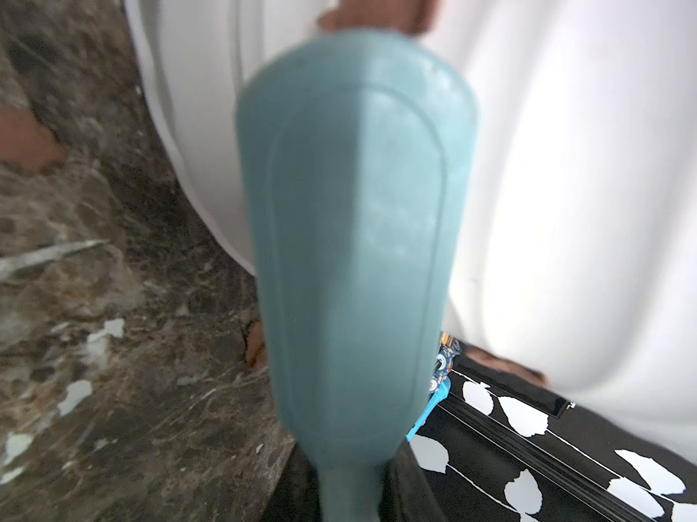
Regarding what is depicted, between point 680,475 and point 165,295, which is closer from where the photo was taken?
point 165,295

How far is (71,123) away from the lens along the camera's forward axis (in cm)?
8.4

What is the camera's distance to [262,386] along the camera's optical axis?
0.192 meters

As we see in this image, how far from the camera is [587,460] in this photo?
575 millimetres

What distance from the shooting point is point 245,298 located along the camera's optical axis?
6.15 inches

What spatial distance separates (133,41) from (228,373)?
0.466 ft

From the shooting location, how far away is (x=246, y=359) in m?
0.171

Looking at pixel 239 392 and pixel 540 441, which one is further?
pixel 540 441

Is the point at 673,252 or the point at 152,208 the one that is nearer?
the point at 673,252

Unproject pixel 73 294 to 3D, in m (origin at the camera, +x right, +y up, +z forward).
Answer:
(-0.091, -0.011, 0.097)

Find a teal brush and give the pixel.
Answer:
(354,226)

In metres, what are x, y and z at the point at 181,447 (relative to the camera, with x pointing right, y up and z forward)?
(-0.090, -0.093, 0.154)

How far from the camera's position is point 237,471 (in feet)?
0.659

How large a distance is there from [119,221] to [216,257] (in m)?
0.040

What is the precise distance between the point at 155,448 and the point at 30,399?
0.064 m

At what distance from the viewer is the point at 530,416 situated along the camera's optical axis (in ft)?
2.044

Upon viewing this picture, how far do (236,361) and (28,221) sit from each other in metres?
0.108

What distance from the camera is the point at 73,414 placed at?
0.108 m
